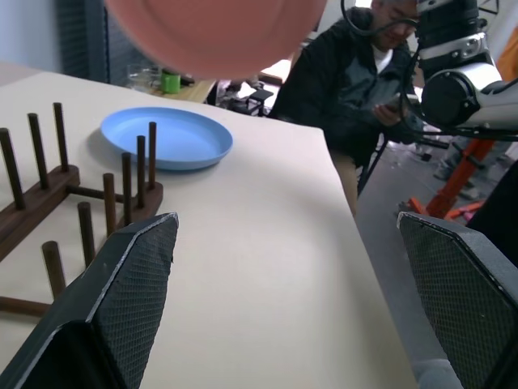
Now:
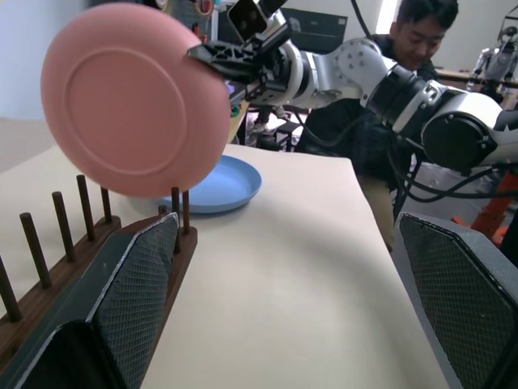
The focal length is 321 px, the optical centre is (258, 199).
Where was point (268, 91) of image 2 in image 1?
moved
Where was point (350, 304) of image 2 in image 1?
[314, 268]
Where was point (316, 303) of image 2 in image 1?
[282, 266]
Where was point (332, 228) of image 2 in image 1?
[301, 195]
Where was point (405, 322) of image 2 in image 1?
[364, 287]
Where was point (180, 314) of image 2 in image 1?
hidden
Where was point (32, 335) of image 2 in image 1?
on the gripper
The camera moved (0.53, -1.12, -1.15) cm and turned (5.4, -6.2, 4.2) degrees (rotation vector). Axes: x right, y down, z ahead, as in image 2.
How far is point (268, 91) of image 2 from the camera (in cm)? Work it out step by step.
Same point in image 1: it moved, so can't triangulate
Estimated depth ≈ 34.3 cm
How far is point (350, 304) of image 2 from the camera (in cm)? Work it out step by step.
Same point in image 1: (314, 268)
Lens distortion: small
With the camera's turn undone = (314, 268) rotated by (-5.4, 6.2, -4.2) degrees = (359, 297)
Parallax in x = 359 - 350 = 9 px, too small to triangulate
Estimated depth ≈ 33.1 cm
